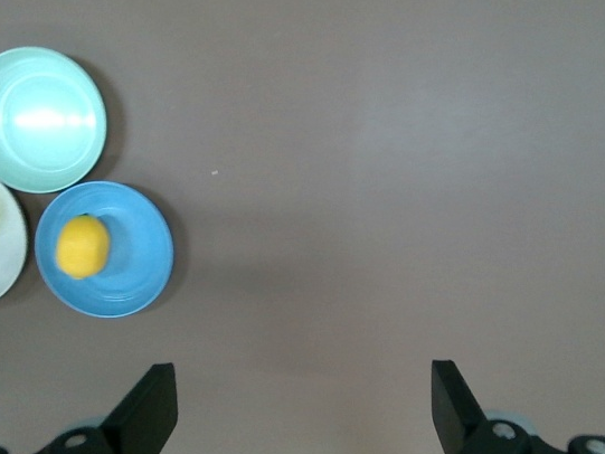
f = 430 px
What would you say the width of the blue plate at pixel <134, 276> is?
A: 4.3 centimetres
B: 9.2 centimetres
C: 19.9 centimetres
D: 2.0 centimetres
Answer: C: 19.9 centimetres
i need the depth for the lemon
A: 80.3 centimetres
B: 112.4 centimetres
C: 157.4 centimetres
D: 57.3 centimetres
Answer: D: 57.3 centimetres
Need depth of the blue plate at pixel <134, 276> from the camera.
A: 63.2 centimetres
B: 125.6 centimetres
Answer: A: 63.2 centimetres
